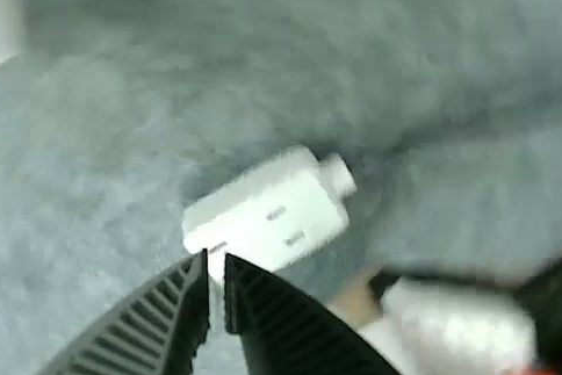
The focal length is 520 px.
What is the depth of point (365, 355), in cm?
9.1
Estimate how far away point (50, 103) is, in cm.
15.9
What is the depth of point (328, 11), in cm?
15.4
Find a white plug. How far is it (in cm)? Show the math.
Location: (278, 213)
Endpoints: (247, 171), (294, 260)
Apparent size = √((294 − 247)² + (260 − 171)²) = 101 px
Actual size ≈ 3.3 cm
Depth = focal length × actual size / apparent size = 520 × 3.3 / 101 = 17.0 cm
